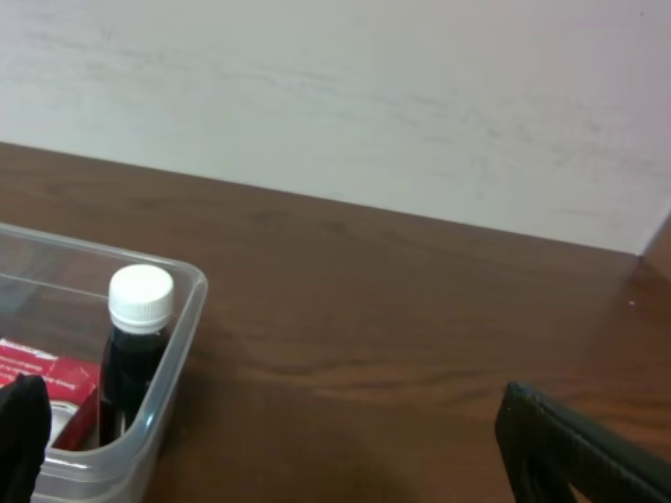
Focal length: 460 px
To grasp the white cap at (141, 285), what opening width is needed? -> 2.7 centimetres
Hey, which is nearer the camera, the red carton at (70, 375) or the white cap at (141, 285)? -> the white cap
